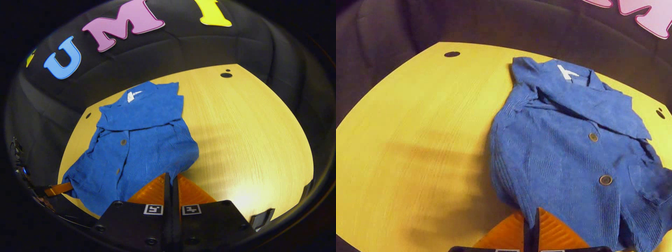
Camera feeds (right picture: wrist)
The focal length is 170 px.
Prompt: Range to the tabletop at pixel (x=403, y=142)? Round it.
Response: The depth is 27 cm.

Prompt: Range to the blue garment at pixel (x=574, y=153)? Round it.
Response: The depth is 28 cm.

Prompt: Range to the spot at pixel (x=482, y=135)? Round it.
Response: The depth is 30 cm.

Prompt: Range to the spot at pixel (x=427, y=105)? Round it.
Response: The depth is 35 cm.

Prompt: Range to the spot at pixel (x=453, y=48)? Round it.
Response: The depth is 59 cm.

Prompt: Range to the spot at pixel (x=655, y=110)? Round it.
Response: The depth is 50 cm.

